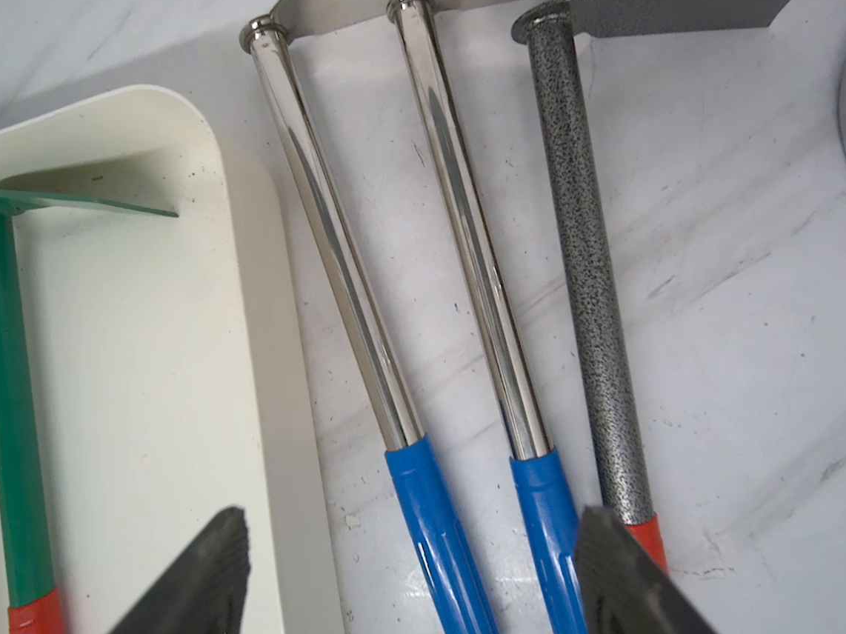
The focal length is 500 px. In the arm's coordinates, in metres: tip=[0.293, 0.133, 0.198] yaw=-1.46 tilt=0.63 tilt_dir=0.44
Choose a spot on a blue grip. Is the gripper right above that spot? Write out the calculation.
Blue grip: pixel (444, 559)
Spot straight below the gripper: (496, 397)
Offset right in the picture ≈ -0.024 m
Offset up in the picture ≈ -0.073 m
Picture right, in the arm's axes = (cos(yaw), sin(yaw)) = (cos(-1.46), sin(-1.46)) = (0.111, -0.994)
Picture up, in the arm's axes = (-sin(yaw), cos(yaw)) = (0.994, 0.111)
Move = offset right * picture right + offset up * picture up = -0.024 * (0.111, -0.994) + (-0.073) * (0.994, 0.111) = (-0.075, 0.016) m
Target = tip + move = (0.293, 0.133) + (-0.075, 0.016) = (0.218, 0.149) m
Length of the move = sqrt((-0.075)^2 + 0.016^2) = 0.077 m
Lined up (within 0.02 m)? 0.077 >= 0.02, so no
